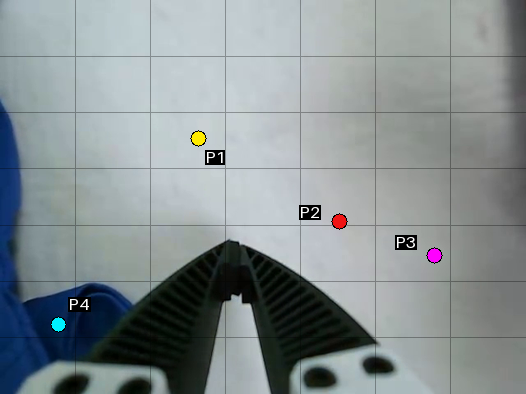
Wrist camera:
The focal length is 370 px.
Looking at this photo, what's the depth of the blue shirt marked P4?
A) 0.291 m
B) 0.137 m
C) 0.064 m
B
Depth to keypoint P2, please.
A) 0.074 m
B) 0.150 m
B
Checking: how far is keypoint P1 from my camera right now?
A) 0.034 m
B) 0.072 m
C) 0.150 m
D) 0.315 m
C
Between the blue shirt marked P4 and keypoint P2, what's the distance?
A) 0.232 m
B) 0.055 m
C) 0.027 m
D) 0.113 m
D
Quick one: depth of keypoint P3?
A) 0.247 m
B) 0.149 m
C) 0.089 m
B
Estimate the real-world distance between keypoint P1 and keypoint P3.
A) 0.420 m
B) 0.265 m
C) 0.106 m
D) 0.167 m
C
